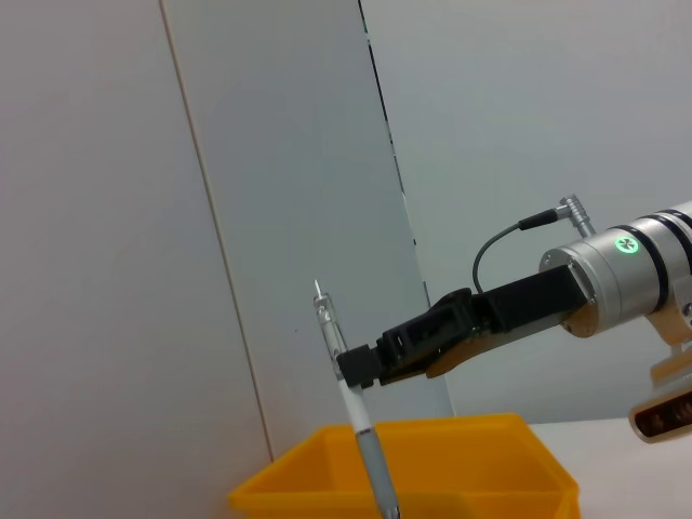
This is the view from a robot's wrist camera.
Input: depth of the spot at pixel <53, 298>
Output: That's 16.5 in.
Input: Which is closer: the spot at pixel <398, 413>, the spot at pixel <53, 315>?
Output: It looks like the spot at pixel <53, 315> is nearer.
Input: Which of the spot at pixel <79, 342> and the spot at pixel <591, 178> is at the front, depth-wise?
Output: The nearer one is the spot at pixel <79, 342>.
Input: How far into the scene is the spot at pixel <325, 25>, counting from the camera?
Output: I'd estimate 31.6 in.
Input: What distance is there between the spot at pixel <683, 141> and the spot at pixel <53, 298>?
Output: Somewhere around 27.9 in.
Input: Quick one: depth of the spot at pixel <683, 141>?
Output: About 30.8 in.
